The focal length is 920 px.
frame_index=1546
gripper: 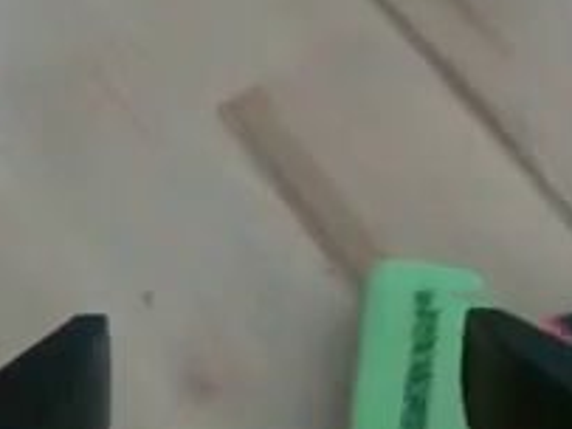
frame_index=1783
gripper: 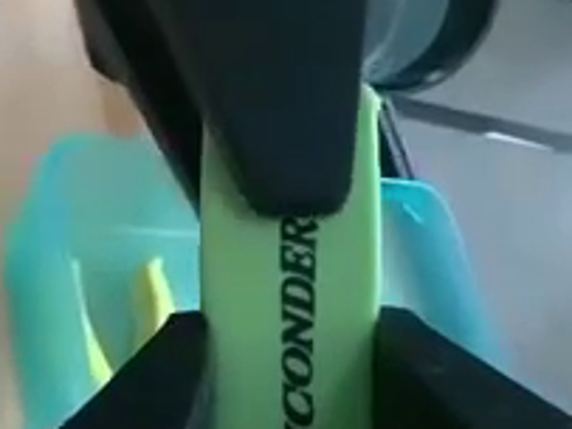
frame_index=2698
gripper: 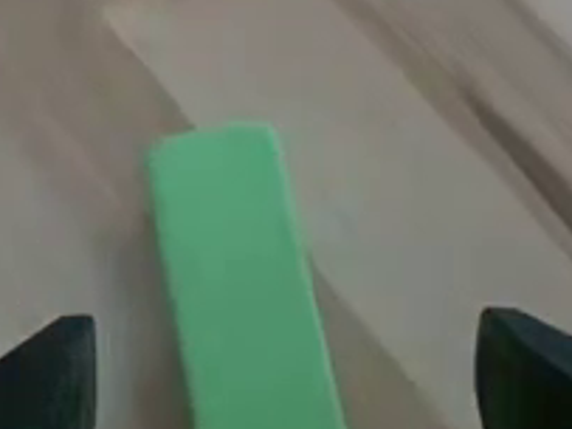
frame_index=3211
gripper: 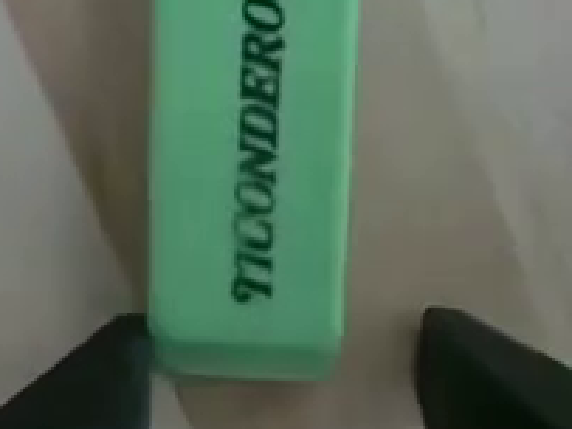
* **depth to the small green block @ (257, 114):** 91 millimeters
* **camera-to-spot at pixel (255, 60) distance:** 90 millimeters
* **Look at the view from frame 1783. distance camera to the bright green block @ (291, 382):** 101 millimeters
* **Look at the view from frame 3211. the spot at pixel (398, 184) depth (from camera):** 106 millimeters
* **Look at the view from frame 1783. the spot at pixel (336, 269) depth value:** 105 millimeters
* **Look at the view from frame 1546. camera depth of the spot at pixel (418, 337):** 171 millimeters
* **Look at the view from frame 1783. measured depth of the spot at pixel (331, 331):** 103 millimeters
